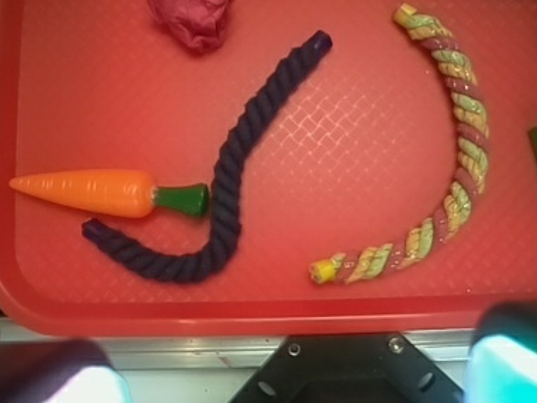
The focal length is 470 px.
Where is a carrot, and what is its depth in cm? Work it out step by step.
Position in the image: (107, 193)
Opposite edges: (23, 193), (209, 193)
Apparent span = 209 - 23 = 186 px
Real span ≈ 11.2 cm
Depth = focal length * real span / apparent span = 470 * 11.2 / 186 = 28.3 cm
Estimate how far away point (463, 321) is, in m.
0.258
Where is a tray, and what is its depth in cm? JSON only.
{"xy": [3, 102], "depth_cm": 27.0}
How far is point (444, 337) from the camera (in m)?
0.270
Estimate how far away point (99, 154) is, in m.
0.276
